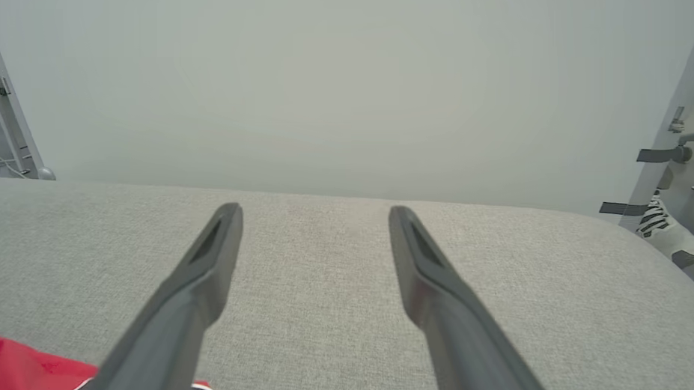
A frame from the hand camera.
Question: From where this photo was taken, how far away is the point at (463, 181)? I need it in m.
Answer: 0.650

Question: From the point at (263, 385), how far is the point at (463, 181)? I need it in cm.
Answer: 50.4

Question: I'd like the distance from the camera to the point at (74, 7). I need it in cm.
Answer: 58.2

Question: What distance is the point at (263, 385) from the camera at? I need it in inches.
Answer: 9.3

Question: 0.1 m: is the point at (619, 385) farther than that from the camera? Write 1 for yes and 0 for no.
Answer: 1

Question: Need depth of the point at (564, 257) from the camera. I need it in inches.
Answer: 15.5

